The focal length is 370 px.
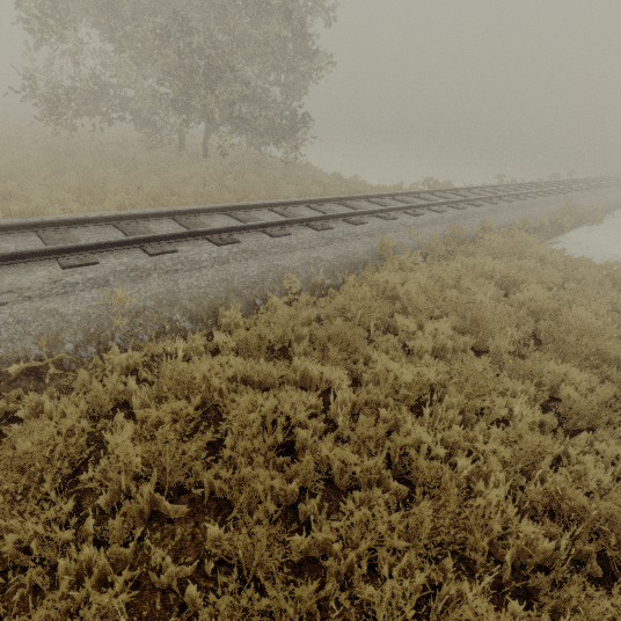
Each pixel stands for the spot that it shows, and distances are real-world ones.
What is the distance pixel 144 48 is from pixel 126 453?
1588cm

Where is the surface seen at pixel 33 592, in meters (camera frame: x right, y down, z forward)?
(-2.08, 2.11, 2.58)

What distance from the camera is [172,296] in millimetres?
5808

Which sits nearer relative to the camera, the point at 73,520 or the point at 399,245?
the point at 73,520

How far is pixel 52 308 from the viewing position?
502cm

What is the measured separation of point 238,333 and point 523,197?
17525mm

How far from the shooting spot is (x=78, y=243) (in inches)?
243

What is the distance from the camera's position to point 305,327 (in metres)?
6.03

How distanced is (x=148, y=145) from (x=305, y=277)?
55.9 feet

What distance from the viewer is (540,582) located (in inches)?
122

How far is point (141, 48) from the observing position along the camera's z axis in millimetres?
13714

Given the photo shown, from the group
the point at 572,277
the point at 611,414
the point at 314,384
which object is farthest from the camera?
the point at 572,277

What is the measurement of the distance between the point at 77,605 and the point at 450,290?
308 inches

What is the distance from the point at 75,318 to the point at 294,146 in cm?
1581

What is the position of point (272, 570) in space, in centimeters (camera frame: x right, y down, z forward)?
(-29, 200, 274)

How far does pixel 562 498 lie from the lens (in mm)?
3758

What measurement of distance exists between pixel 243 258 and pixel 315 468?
15.8 ft

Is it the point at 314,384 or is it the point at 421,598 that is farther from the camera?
the point at 314,384

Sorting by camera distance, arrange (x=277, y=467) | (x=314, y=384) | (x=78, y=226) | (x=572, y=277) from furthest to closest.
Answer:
(x=572, y=277) → (x=78, y=226) → (x=314, y=384) → (x=277, y=467)

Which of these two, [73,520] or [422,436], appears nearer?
[73,520]

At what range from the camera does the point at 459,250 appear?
10.5 meters

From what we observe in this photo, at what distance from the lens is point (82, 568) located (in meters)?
2.59
